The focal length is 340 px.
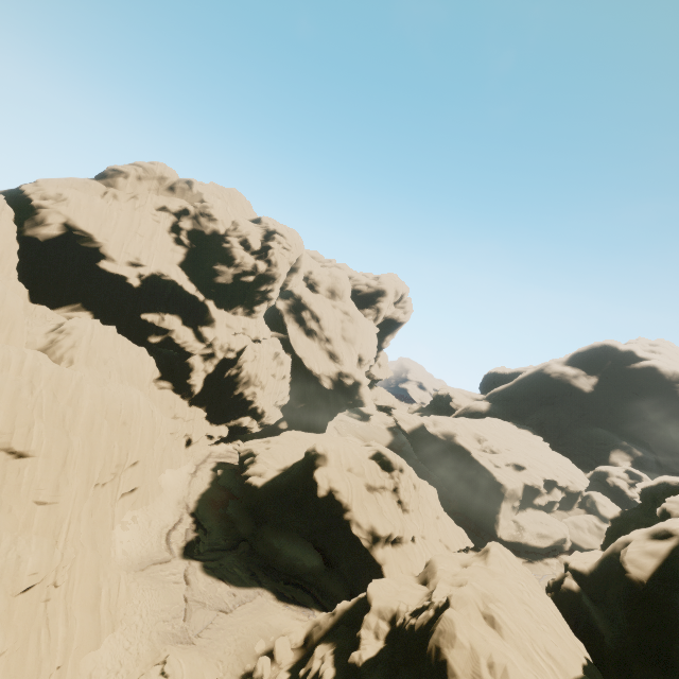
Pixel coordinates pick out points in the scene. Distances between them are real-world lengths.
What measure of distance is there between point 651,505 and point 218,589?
42817 millimetres

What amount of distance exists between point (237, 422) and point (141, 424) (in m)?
23.5

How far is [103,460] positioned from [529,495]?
6048 cm

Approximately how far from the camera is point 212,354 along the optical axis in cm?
5084

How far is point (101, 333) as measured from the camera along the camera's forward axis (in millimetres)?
38844

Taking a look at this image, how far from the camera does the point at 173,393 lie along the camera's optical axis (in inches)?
1866

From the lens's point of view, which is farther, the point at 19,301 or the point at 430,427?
the point at 430,427

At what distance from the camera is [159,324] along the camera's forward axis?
161 ft

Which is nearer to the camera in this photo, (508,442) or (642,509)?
(642,509)

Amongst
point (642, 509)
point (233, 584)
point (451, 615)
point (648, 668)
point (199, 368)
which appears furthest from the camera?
point (199, 368)

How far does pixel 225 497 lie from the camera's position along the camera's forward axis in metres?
38.9

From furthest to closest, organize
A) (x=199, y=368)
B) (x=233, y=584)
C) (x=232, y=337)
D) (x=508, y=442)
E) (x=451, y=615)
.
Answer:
(x=508, y=442) > (x=232, y=337) > (x=199, y=368) > (x=233, y=584) > (x=451, y=615)

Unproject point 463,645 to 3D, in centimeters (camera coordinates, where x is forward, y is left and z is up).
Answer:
(1570, -572, -1416)

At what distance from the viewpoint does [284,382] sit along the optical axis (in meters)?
65.4

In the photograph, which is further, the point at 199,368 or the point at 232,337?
the point at 232,337

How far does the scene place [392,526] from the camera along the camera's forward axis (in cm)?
3177

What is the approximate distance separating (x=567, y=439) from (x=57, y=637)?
90.7 metres

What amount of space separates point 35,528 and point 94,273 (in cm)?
3647

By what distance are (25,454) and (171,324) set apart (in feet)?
101

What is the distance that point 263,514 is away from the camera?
34.8m

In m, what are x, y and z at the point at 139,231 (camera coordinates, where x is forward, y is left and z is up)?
(50.47, 29.73, 16.01)

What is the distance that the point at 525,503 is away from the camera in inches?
2189

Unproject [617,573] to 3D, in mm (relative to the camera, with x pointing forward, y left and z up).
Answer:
(24391, -20008, -16807)
